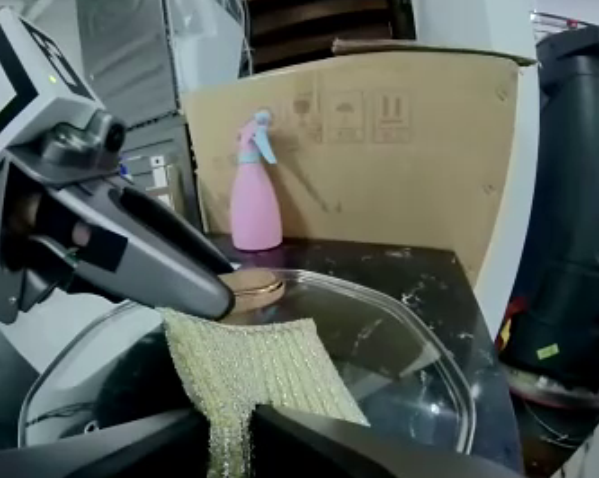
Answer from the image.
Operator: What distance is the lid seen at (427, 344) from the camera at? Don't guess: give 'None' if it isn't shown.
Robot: Approximately 20.4 cm
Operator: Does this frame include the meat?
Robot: No
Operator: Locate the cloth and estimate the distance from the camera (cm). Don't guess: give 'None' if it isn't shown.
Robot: (258, 358), 11.6 cm
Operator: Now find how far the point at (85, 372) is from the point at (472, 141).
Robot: Approximately 49.8 cm
